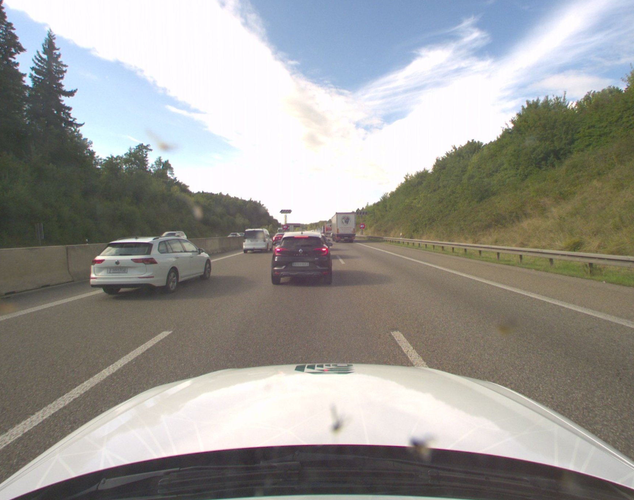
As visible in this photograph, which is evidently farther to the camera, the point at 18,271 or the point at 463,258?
the point at 463,258

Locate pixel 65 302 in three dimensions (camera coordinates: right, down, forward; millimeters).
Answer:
(-5654, 1160, 8078)

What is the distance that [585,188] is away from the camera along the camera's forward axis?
2251 centimetres

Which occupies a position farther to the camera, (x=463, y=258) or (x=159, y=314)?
(x=463, y=258)

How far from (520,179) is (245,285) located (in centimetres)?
3309

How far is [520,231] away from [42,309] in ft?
78.8

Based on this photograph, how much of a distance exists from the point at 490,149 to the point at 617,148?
2931 centimetres

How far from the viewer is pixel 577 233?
17.6 meters

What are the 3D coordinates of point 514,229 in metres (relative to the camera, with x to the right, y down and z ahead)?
(13.29, -1.37, 23.77)

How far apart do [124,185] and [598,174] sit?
246 feet

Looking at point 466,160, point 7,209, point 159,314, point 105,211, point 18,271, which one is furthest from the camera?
point 466,160

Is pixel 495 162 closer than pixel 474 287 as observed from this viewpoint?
No

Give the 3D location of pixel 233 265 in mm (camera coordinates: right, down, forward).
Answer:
(-3910, 687, 16602)

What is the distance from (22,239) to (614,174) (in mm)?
49232

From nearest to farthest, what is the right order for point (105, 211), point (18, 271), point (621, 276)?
point (18, 271) → point (621, 276) → point (105, 211)

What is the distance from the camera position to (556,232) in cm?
1934

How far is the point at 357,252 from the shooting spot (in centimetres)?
2502

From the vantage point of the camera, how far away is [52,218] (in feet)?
130

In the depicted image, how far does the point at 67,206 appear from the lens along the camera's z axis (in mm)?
44290

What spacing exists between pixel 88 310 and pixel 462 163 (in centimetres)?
5452

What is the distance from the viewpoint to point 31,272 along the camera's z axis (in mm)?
10185

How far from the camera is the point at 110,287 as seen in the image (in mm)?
8160

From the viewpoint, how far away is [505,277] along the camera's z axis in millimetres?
11100
